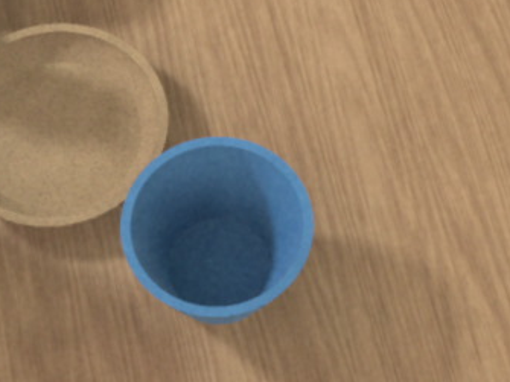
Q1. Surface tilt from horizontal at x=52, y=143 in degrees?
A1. approx. 0°

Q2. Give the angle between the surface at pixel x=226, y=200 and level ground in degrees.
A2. approx. 76°

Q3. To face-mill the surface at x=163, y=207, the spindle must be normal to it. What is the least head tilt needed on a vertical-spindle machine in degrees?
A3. approx. 76°

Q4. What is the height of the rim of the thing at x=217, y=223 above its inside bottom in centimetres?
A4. approx. 4.6 cm

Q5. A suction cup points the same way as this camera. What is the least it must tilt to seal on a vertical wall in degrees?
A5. approx. 68°

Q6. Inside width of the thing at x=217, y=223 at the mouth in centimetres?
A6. approx. 6.2 cm

